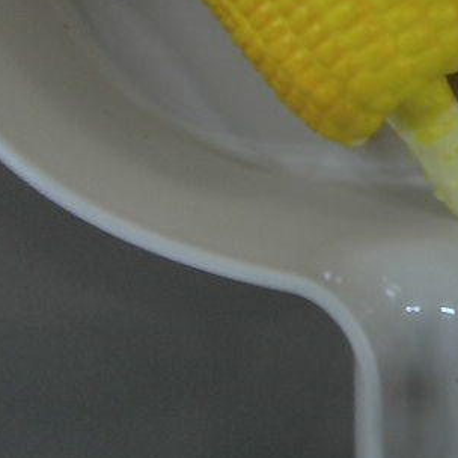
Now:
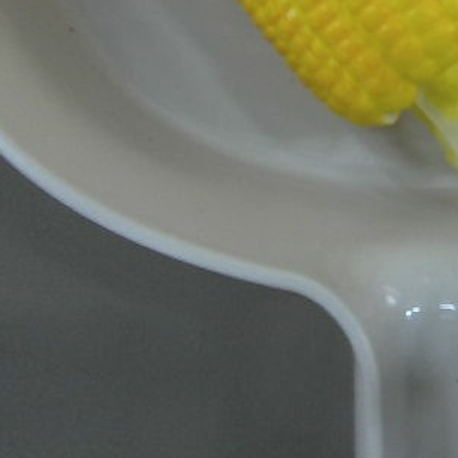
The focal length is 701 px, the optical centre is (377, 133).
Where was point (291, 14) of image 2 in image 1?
moved
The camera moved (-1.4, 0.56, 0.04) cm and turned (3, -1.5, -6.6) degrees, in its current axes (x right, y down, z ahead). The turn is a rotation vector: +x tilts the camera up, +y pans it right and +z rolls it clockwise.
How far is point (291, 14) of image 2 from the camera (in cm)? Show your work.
Match in image 1: it moved, so can't triangulate
Depth ≈ 15.7 cm
